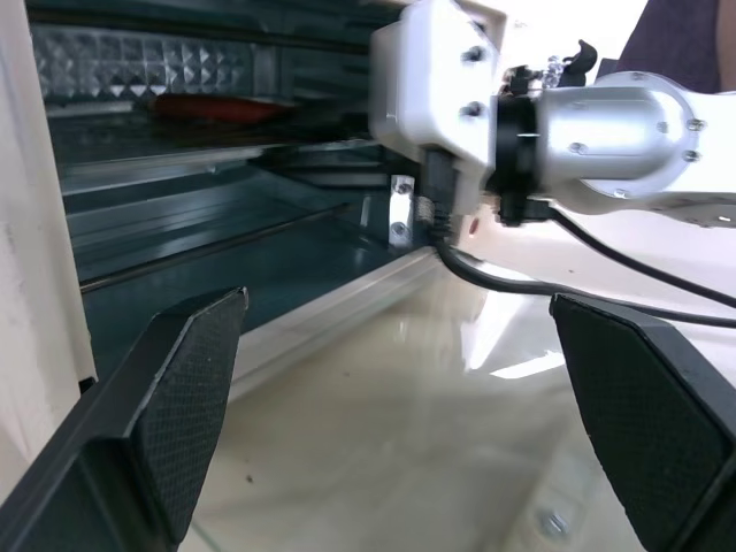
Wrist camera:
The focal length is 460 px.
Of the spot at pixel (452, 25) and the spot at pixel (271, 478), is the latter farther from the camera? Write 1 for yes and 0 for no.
1
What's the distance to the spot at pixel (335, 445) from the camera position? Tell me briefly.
21.9 cm, roughly.
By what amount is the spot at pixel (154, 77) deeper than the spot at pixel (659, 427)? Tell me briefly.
26.0 cm.
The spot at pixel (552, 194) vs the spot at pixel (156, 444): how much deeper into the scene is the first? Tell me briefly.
By about 13.1 cm.
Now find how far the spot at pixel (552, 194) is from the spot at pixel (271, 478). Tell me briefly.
Looks like 17.4 cm.
